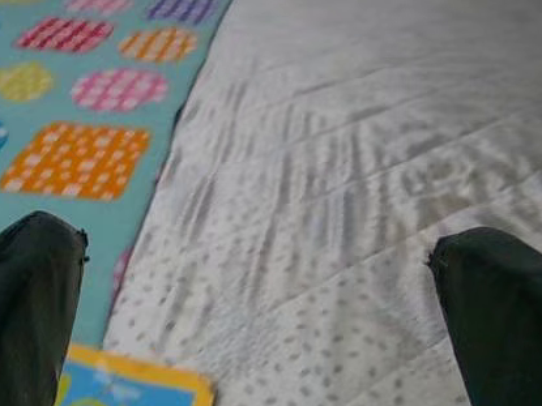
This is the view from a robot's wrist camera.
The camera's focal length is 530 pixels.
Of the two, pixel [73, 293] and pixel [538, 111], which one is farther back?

pixel [538, 111]

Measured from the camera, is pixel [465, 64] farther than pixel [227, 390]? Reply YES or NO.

YES

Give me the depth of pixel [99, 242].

approx. 47.1 cm

